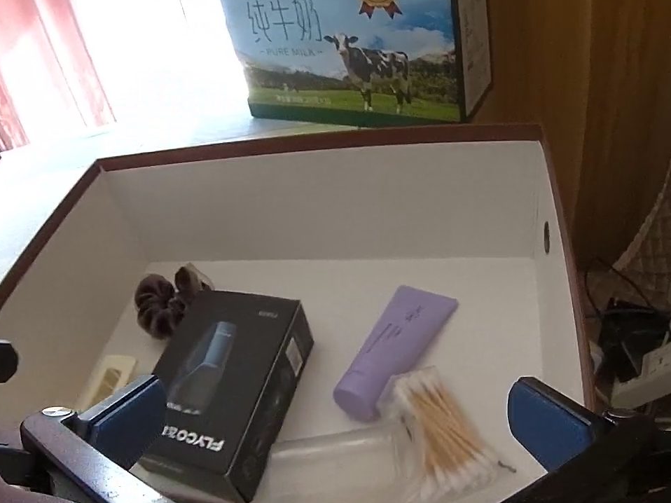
To make the shaver package's bounding box enclose the purple tube as well, do you extend it on the right or left side? right
If a tool sweeps the shaver package leftward in the camera image, does the shaver package get closer to the purple tube? no
